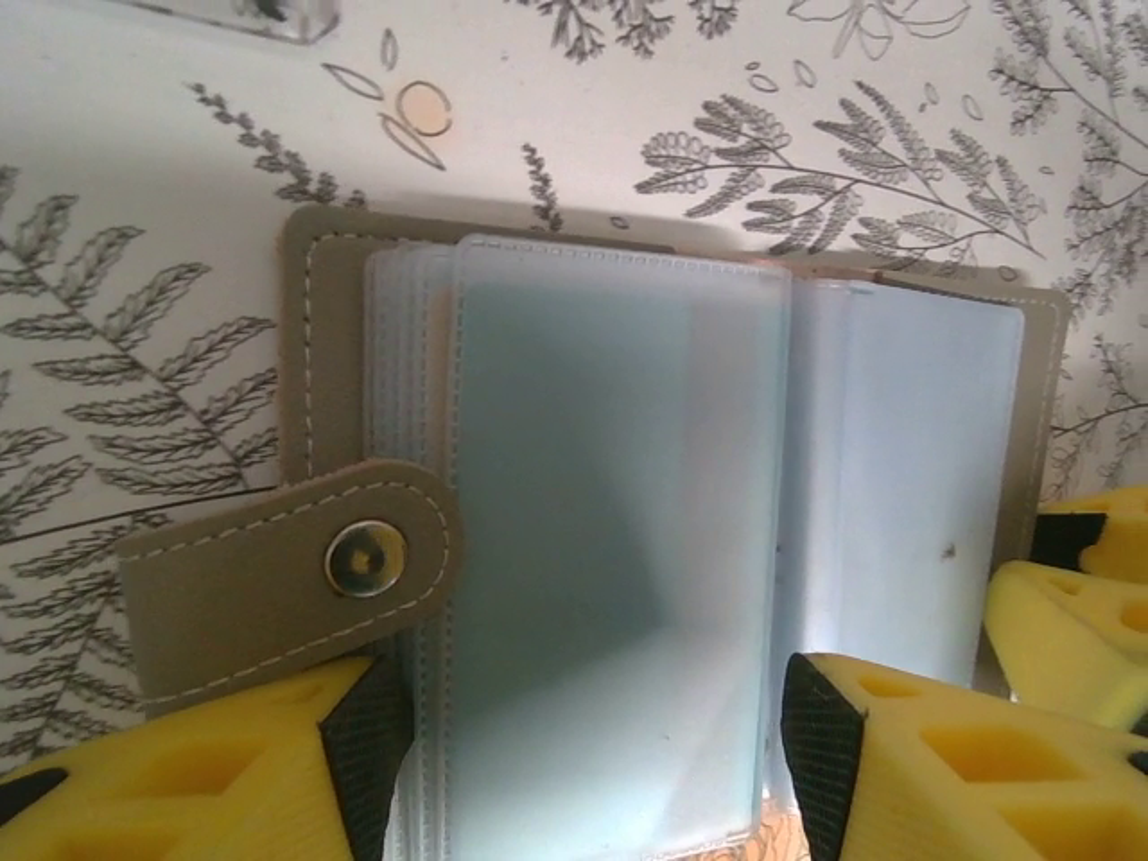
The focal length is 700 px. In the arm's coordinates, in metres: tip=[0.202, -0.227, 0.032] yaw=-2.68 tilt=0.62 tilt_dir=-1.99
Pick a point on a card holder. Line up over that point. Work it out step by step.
Card holder: at (616, 381)
Spot straight below the gripper: (567, 667)
Error right in the image ≈ 0.007 m
Error up in the image ≈ 0.041 m
Image right, in the arm's axes = (cos(yaw), sin(yaw)) = (cos(-2.68), sin(-2.68)) = (-0.895, -0.445)
Image up, in the arm's axes = (-sin(yaw), cos(yaw)) = (0.445, -0.895)
Move = error right * image right + error up * image up = 0.007 * (-0.895, -0.445) + 0.041 * (0.445, -0.895) = (0.012, -0.040) m
New position = tip + move = (0.202, -0.227) + (0.012, -0.040) = (0.214, -0.267) m
Distance to move = sqrt(0.012^2 + (-0.040)^2) = 0.042 m
Lined up already (within 0.02 m)? 0.042 >= 0.02, so no
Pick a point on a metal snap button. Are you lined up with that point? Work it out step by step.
Metal snap button: at (365, 564)
Spot straight below the gripper: (567, 667)
Error right in the image ≈ -0.028 m
Error up in the image ≈ 0.021 m
Image right, in the arm's axes = (cos(yaw), sin(yaw)) = (cos(-2.68), sin(-2.68)) = (-0.895, -0.445)
Image up, in the arm's axes = (-sin(yaw), cos(yaw)) = (0.445, -0.895)
Move = error right * image right + error up * image up = -0.028 * (-0.895, -0.445) + 0.021 * (0.445, -0.895) = (0.034, -0.006) m
New position = tip + move = (0.202, -0.227) + (0.034, -0.006) = (0.236, -0.233) m
Distance to move = sqrt(0.034^2 + (-0.006)^2) = 0.035 m
Lined up (within 0.02 m)? 0.035 >= 0.02, so no
